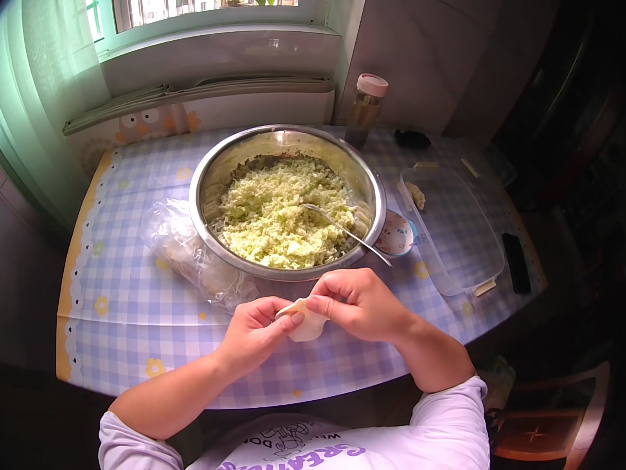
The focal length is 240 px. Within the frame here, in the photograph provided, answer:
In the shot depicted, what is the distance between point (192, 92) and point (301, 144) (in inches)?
11.34

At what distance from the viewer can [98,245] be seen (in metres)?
0.325

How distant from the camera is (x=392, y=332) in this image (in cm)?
22.9

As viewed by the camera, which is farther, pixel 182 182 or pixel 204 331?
pixel 182 182

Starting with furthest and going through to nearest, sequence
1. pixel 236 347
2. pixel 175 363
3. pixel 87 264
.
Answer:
pixel 87 264, pixel 175 363, pixel 236 347

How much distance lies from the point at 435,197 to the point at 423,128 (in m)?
0.252

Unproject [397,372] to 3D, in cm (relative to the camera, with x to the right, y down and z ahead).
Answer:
(13.4, 21.3, 31.4)

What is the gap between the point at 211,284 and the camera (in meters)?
0.309

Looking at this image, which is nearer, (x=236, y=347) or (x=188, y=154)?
(x=236, y=347)

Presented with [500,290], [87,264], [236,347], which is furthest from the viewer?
[500,290]

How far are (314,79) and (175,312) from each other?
0.574m

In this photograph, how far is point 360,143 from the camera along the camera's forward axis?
0.535 metres

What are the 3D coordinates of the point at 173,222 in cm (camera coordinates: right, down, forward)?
(-21.7, -1.9, 32.9)

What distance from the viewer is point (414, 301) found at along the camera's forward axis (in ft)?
1.242

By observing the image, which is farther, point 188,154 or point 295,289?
point 188,154

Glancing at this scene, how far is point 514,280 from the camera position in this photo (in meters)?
0.444

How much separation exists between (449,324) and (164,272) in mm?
503

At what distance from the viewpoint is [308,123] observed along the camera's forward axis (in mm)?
562

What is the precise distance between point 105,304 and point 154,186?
0.257m

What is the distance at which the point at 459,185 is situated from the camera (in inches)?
21.55

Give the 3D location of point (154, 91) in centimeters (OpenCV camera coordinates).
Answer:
(-38.8, -35.4, 41.6)

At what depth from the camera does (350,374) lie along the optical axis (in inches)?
12.03

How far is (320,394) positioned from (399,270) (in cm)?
24.4
